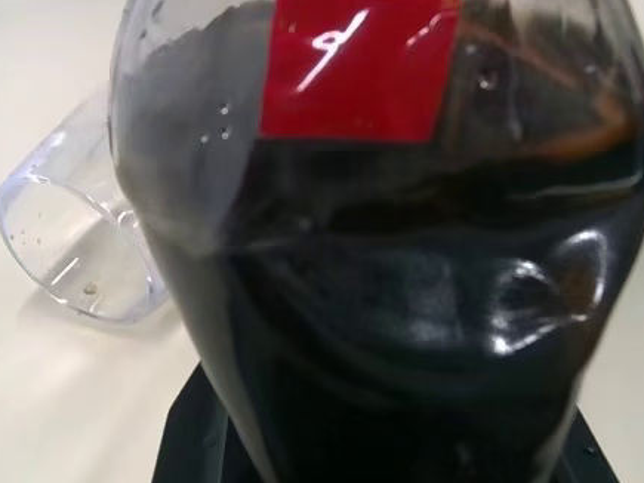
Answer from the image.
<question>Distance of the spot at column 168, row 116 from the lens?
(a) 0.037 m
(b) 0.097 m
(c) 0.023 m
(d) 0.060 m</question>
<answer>b</answer>
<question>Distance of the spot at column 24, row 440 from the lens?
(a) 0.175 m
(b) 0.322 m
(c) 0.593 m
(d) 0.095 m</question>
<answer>a</answer>
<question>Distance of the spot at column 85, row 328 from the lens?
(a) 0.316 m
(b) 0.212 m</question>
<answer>b</answer>
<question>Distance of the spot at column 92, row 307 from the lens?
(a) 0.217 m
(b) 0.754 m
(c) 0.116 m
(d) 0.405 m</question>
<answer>a</answer>
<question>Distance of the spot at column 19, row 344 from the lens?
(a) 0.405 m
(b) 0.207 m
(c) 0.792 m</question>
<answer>b</answer>
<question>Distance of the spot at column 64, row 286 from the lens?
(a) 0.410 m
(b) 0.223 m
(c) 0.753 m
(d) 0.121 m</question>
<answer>b</answer>
